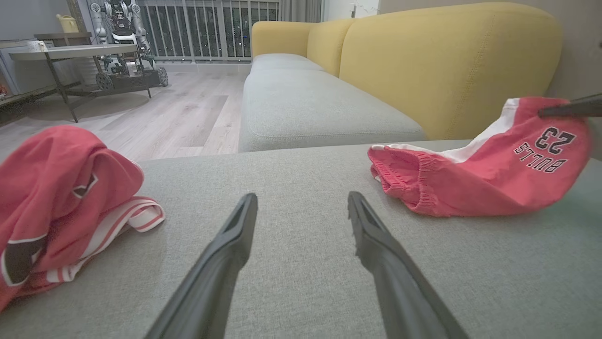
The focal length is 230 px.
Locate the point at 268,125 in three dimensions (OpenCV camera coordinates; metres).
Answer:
(-0.083, -0.101, 0.640)

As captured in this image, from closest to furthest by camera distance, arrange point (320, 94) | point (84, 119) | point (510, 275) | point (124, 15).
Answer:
point (510, 275), point (320, 94), point (84, 119), point (124, 15)

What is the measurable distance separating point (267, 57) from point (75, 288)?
2.34 m

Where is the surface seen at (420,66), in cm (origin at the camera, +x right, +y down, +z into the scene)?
(40.5, -32.2, 76.2)

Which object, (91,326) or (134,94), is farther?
(134,94)

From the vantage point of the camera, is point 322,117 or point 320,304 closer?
point 320,304

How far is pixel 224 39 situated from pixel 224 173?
373.4 cm

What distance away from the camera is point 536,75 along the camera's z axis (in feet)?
1.93

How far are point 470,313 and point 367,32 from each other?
1.27 metres

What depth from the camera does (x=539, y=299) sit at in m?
0.19

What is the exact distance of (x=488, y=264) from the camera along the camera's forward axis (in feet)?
0.72

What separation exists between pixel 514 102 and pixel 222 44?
12.648ft

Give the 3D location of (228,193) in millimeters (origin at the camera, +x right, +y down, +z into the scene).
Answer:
(-95, 41, 312)

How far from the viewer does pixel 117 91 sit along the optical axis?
2128 millimetres

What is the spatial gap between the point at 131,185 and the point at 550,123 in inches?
20.63

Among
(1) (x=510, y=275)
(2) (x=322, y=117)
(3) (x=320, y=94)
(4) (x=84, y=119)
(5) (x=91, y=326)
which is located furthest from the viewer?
(4) (x=84, y=119)

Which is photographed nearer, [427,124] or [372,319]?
[372,319]

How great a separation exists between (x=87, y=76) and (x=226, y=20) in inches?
74.98

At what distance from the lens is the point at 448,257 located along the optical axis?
0.23 m

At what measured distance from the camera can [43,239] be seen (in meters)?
0.17

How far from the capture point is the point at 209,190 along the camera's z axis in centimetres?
31.9

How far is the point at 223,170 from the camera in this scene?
367mm

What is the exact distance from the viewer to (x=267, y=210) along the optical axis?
0.28 meters
